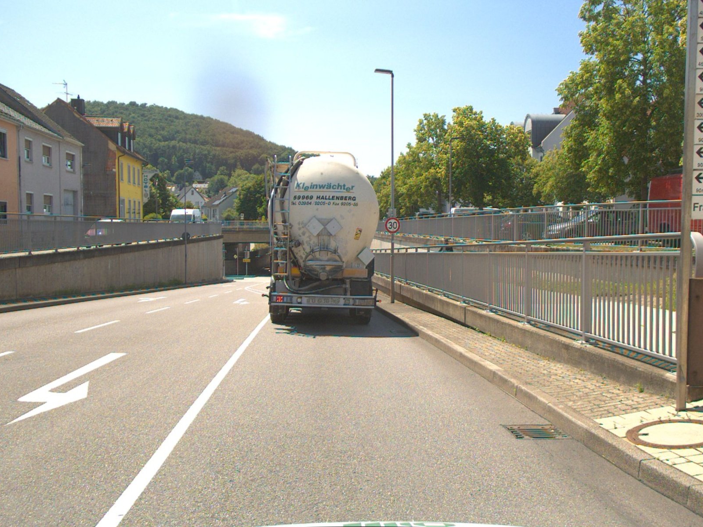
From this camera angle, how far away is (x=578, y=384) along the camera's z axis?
767 centimetres

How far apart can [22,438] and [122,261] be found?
30.3 metres

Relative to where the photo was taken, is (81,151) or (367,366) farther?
(81,151)

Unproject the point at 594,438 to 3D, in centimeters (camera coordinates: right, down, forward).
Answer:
(203, 139, 589)

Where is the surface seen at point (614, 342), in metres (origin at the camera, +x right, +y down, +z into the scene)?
(3.05, 0.87, 8.20)

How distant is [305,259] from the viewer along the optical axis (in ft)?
50.7

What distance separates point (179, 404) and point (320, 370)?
9.26 ft

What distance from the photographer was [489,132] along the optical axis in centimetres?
3945

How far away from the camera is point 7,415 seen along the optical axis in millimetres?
6737

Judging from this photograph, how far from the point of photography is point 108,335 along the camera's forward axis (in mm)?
14003

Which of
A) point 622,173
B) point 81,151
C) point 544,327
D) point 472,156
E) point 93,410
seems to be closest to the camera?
point 93,410

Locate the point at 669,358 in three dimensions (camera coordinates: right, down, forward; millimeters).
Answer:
(3111, 887, 6908)

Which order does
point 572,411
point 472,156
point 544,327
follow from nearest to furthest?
point 572,411, point 544,327, point 472,156

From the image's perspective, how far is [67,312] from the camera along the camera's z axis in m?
20.5

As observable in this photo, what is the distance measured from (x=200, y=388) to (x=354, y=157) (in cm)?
870

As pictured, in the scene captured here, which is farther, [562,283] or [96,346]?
[96,346]

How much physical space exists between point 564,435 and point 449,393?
2082 mm

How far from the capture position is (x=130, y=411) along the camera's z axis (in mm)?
6891

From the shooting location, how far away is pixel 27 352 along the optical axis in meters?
11.3

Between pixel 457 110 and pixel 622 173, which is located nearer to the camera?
pixel 622 173

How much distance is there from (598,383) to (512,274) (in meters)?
4.80

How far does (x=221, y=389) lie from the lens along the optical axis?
27.0ft

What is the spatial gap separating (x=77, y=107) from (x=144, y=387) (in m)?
63.6
